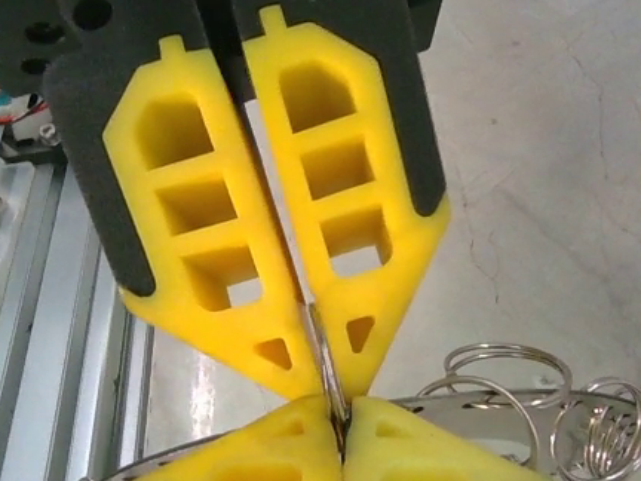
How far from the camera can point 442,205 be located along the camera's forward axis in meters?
0.09

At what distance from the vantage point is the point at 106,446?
0.25 m

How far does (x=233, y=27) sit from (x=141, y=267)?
49 millimetres

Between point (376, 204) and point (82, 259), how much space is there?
0.793ft

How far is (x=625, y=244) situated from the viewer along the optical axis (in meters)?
0.25

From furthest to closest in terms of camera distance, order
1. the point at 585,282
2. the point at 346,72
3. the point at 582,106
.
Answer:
the point at 582,106, the point at 585,282, the point at 346,72

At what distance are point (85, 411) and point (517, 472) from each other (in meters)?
0.23

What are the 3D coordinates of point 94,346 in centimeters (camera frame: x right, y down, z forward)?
(-10.3, 4.8, 27.1)

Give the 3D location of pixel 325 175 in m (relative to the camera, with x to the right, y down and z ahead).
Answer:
(0.001, -0.011, 0.096)

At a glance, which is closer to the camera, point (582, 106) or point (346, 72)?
point (346, 72)

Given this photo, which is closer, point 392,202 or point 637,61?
point 392,202

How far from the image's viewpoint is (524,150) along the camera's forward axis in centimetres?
28.6

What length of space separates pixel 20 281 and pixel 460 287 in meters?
0.22

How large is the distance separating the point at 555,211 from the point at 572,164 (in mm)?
30

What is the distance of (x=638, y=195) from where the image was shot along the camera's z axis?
26.3 cm

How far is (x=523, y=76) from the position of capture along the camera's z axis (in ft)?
1.02

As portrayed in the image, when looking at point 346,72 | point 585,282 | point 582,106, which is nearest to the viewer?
point 346,72

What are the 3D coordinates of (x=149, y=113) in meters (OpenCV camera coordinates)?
(-0.026, -0.020, 0.090)

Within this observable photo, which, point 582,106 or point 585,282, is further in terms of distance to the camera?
point 582,106

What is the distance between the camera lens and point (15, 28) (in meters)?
0.10

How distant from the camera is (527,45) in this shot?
322 millimetres

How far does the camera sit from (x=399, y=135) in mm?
91

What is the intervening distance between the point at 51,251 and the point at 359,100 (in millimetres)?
258
